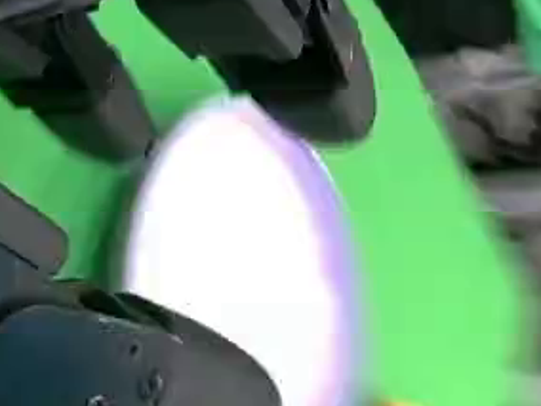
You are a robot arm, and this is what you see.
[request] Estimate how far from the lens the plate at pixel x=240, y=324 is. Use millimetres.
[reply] 373
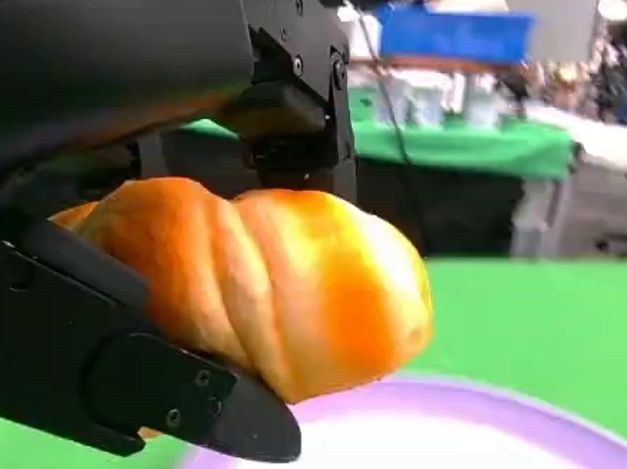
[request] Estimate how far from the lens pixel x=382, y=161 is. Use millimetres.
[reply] 815
